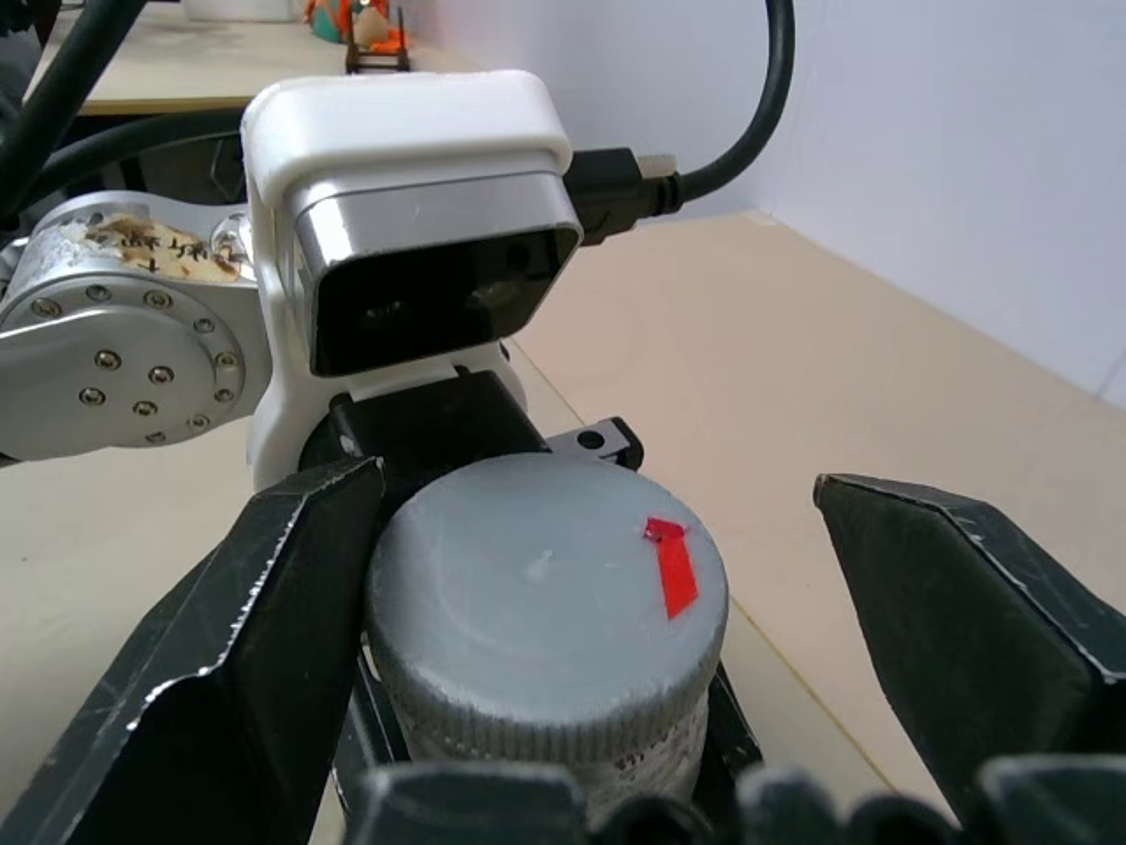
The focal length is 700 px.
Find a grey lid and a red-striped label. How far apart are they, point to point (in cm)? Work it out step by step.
Grey lid: pixel (525, 638), depth ≈ 8.3 cm
Red-striped label: pixel (678, 580), depth ≈ 9.0 cm
Difference across the image ≈ 2.0 cm
Depth difference = 9.0 - 8.3 = 0.7 cm
Total distance = √(difference across the image² + depth difference²) = √(2.0² + 0.7²) = 2.1 cm
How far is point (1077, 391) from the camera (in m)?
0.55
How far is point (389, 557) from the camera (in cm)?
9.5
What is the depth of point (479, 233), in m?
0.10
